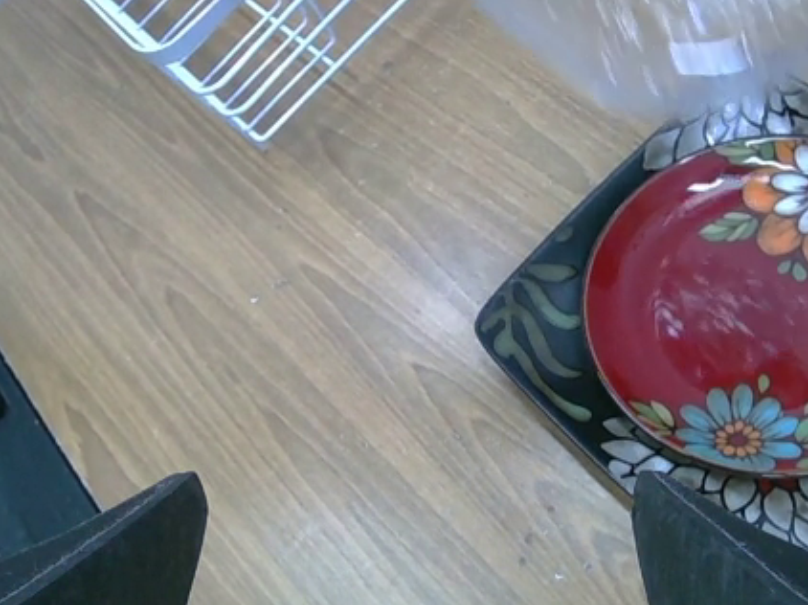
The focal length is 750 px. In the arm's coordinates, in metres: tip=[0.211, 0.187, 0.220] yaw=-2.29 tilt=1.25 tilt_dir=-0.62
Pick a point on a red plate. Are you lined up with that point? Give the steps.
Red plate: at (782, 311)
Going straight down, the gripper lands at: (568, 593)
Gap right in the image ≈ 0.105 m
Gap up in the image ≈ 0.112 m
Image right, in the arm's axes = (cos(yaw), sin(yaw)) = (cos(-2.29), sin(-2.29)) = (-0.659, -0.752)
Image up, in the arm's axes = (-sin(yaw), cos(yaw)) = (0.752, -0.659)
Move = gap right × image right + gap up × image up = 0.105 × (-0.659, -0.752) + 0.112 × (0.752, -0.659) = (0.015, -0.153) m
Goal = tip + move = (0.211, 0.187) + (0.015, -0.153) = (0.226, 0.034) m
Length of the move = √(0.015² + (-0.153)²) = 0.154 m
Lined up (within 0.02 m)? 0.154 ≥ 0.02, so no
